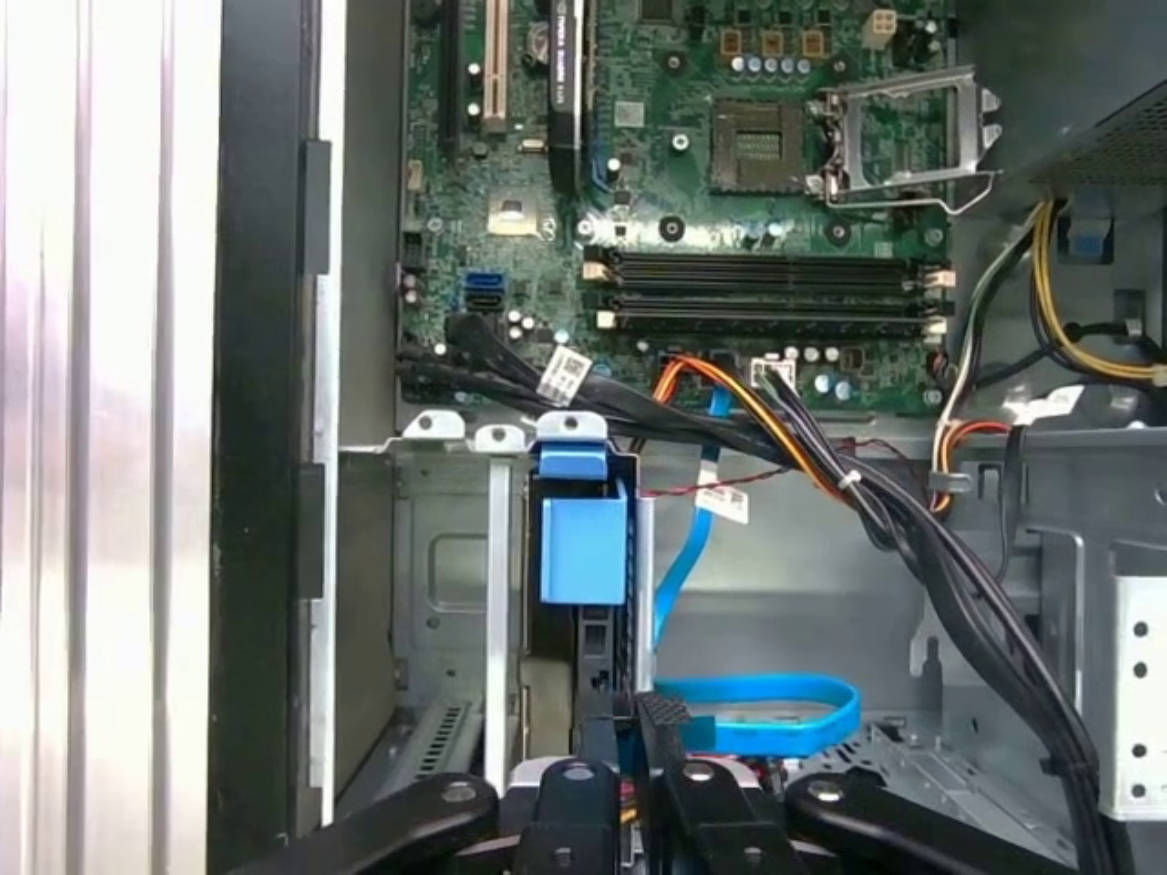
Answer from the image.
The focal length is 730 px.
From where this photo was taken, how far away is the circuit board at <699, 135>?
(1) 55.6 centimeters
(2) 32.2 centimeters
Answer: 2
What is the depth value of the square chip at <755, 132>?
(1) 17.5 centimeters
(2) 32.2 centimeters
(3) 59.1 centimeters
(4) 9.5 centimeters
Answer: 2
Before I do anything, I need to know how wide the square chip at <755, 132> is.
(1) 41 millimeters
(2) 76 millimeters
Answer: 1
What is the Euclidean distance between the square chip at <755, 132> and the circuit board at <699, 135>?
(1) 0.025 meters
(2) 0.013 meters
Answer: 1
